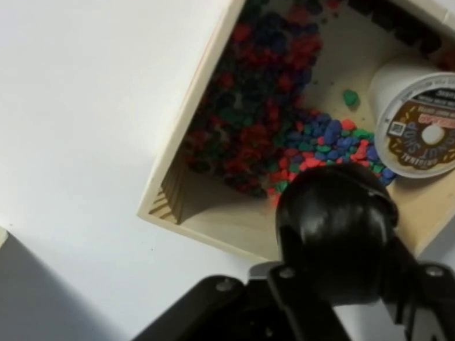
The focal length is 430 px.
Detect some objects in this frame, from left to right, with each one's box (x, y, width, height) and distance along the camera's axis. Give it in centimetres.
small colored pebble: [232, 24, 20, 18]; 20.5 cm
small colored pebble: [343, 89, 16, 18]; 22.8 cm

